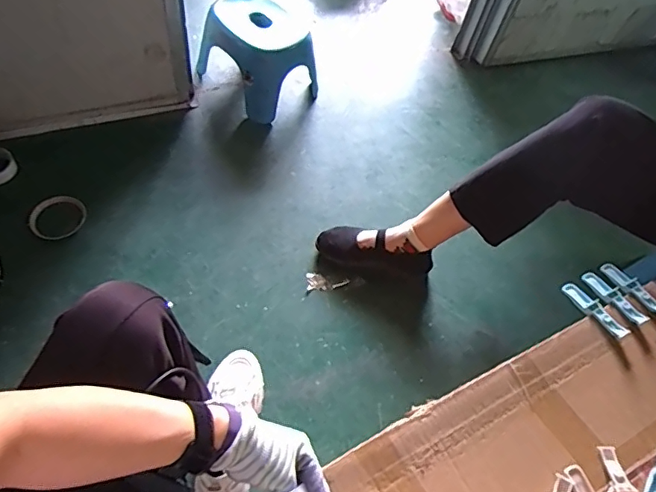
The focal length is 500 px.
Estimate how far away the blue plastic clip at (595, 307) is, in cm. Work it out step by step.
Endpoints: (564, 284), (625, 336)
Physical span ≈ 10.7 cm
Apparent span = sqrt((625 - 564)^2 + (336 - 284)^2) = 80 px
Depth = focal length * physical span / apparent span = 500 * 10.7 / 80 = 66.9 cm
